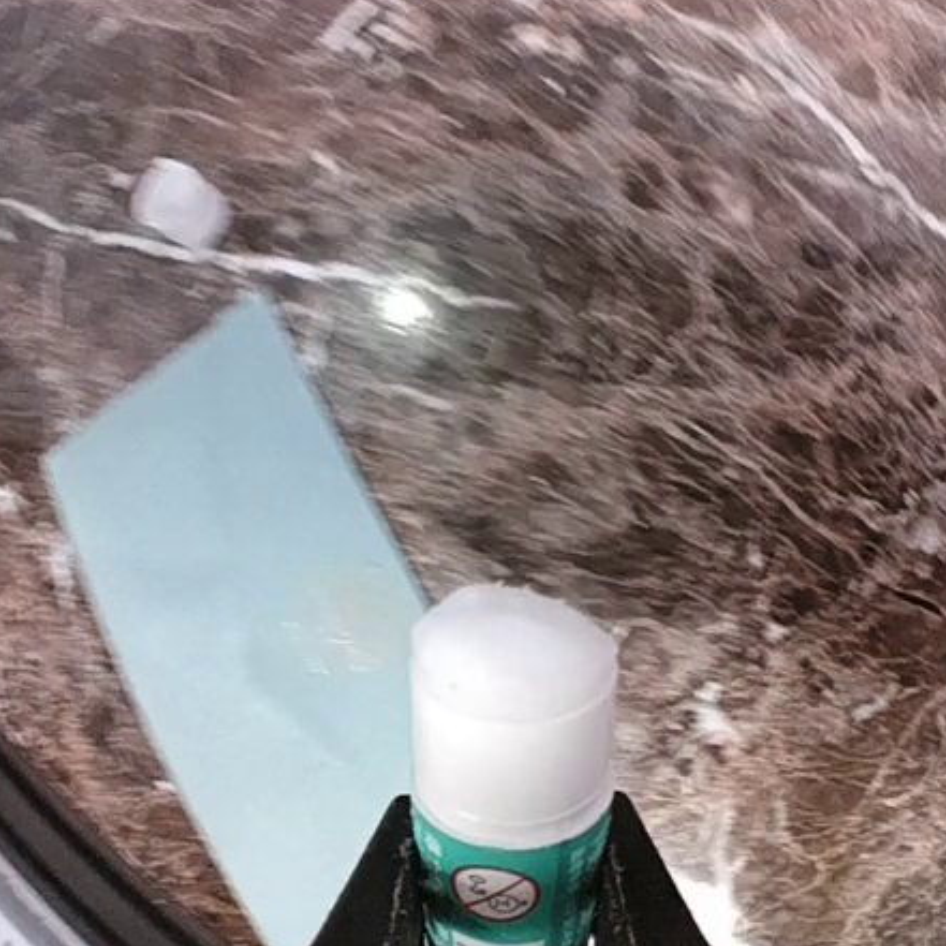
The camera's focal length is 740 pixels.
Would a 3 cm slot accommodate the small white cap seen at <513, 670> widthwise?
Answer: Yes.
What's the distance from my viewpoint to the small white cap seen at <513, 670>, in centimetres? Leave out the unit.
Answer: 6.6
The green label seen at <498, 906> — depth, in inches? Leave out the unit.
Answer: 2.8
